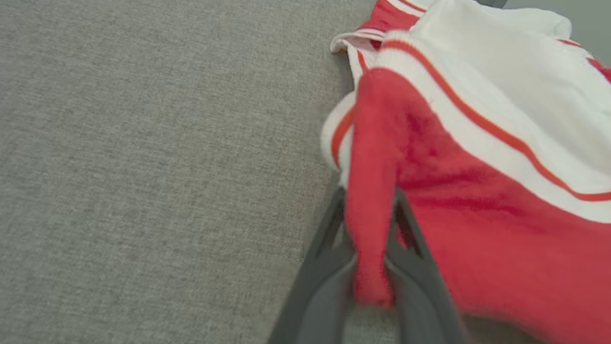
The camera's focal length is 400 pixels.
Camera-to-point at (304, 158) range?
(1) 8 centimetres (2) 17 centimetres (3) 4 centimetres (4) 36 centimetres
(2) 17 centimetres
How far off is the point at (203, 135) from whoever took this picture?
(1) 37 centimetres (2) 8 centimetres (3) 17 centimetres
(3) 17 centimetres
I'm trying to tell which is farther from the camera, the point at (266, 160) or the point at (34, 322).
(1) the point at (34, 322) (2) the point at (266, 160)
(2) the point at (266, 160)
camera distance: the point at (155, 28) less than the point at (245, 303)?
(1) No (2) Yes
(1) No
Measure the straight-line distance from the point at (155, 28) to the point at (203, 135).
(1) 7 centimetres (2) 20 centimetres (3) 12 centimetres
(1) 7 centimetres
How far is the point at (289, 199) from where the picture was taken?
(1) 4 centimetres (2) 16 centimetres (3) 8 centimetres (4) 2 centimetres
(2) 16 centimetres
